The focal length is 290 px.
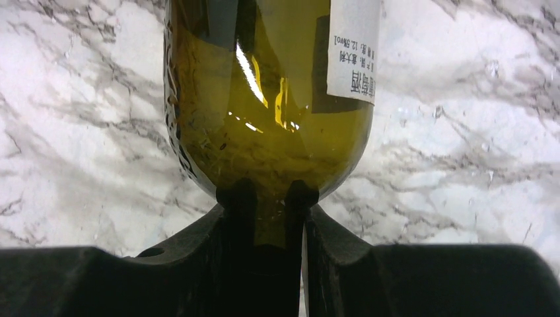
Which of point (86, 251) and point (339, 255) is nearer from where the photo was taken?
point (86, 251)

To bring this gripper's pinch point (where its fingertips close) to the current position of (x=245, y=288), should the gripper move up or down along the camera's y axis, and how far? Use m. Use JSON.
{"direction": "down", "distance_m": 0.030}

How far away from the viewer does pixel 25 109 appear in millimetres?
197

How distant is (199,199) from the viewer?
202mm

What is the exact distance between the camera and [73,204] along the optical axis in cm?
20.4

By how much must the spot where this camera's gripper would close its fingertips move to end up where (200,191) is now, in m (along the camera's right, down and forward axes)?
(-0.052, 0.003, 0.052)

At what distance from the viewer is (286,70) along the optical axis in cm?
8.1

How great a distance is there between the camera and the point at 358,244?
3.08 inches

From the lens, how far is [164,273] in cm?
5.3

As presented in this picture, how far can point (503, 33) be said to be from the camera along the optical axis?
188 mm

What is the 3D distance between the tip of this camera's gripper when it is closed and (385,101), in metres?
0.106

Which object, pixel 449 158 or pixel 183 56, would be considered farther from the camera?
pixel 449 158

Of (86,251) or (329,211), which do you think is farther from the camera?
(329,211)

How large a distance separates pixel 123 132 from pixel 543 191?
297 mm

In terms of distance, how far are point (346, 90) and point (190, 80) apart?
4.8 cm

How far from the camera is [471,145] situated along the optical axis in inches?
7.72

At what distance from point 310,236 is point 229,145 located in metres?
0.041

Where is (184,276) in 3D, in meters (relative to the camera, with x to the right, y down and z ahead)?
(-0.022, 0.026, 0.063)

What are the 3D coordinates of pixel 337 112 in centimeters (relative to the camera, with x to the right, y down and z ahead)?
(1.7, -1.4, 8.6)

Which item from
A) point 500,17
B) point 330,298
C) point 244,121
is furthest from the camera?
point 500,17

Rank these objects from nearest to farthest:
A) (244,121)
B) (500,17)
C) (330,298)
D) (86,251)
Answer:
(86,251) → (330,298) → (244,121) → (500,17)

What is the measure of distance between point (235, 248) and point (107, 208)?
145 mm

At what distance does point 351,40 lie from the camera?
0.082 meters

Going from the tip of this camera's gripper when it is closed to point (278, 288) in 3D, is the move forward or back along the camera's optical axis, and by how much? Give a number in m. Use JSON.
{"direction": "back", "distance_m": 0.042}

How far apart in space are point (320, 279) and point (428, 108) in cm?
16.3

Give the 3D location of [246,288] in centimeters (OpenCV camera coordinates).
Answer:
(-1.3, 4.8, 10.7)

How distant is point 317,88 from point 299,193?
0.116 ft
